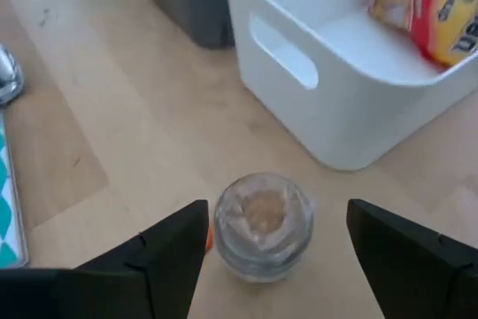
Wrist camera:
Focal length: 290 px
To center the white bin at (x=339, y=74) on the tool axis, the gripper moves 2.8 centimetres right and 4.7 centimetres up.
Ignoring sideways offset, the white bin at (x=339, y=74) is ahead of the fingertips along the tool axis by 3.1 centimetres.
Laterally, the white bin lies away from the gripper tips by 2.8 centimetres right.
